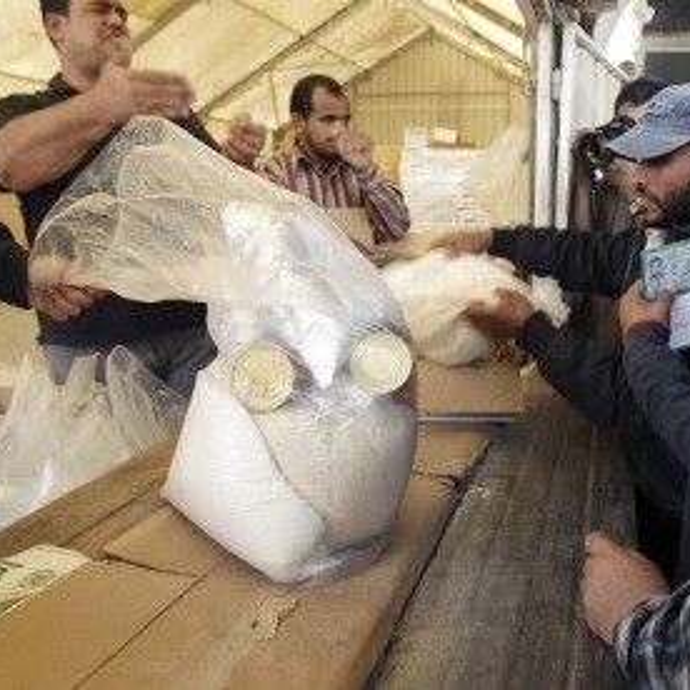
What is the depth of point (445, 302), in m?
1.384
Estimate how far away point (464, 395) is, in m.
1.411
